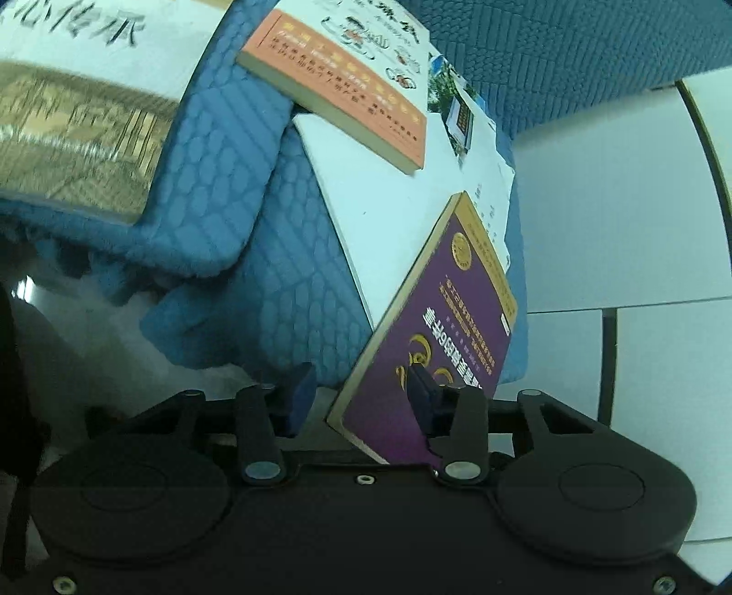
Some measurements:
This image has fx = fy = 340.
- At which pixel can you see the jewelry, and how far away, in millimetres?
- I don't see any jewelry in this image.
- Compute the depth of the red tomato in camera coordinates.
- There isn't a red tomato in this view.
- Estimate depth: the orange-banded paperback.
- By my estimate, the orange-banded paperback is 198 millimetres from the camera.
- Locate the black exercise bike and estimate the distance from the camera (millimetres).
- I can't spot any black exercise bike.
